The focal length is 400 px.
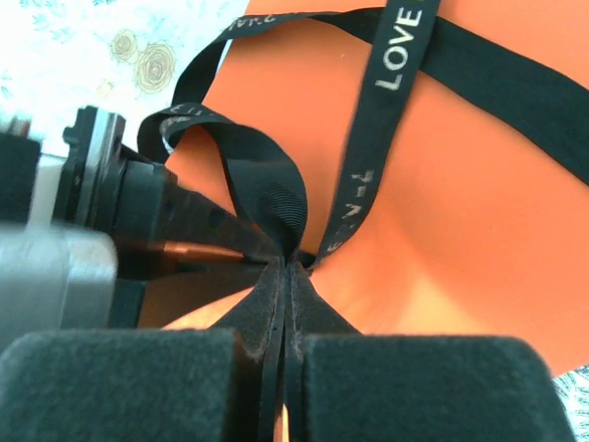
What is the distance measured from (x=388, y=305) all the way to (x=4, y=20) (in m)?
0.454

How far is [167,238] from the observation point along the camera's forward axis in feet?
0.415

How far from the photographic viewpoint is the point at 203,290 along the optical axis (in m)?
0.154

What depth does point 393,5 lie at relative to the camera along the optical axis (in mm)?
191

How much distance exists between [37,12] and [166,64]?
6.86 inches

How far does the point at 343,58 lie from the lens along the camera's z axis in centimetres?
21.3

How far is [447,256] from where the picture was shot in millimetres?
182

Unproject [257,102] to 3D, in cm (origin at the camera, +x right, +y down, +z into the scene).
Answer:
(-2.2, -7.0, 23.3)

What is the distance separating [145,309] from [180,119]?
0.112 m

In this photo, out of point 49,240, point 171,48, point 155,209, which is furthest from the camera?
point 171,48

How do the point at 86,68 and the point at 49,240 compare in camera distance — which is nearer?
the point at 49,240

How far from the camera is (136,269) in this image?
123mm

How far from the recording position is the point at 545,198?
0.164 metres

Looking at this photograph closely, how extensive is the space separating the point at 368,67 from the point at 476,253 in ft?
0.340

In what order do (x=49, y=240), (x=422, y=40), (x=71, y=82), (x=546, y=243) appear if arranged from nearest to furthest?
(x=49, y=240) < (x=546, y=243) < (x=422, y=40) < (x=71, y=82)

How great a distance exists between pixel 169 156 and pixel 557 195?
0.194 m

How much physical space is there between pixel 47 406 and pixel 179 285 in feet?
0.360

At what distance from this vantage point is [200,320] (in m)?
0.234

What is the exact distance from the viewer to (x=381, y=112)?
0.644ft

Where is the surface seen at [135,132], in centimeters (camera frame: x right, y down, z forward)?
(-12.7, -7.1, 31.2)

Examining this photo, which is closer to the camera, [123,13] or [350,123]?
[350,123]

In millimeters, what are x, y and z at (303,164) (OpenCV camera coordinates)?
(5, -32, 220)

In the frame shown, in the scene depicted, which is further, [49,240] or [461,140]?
[461,140]
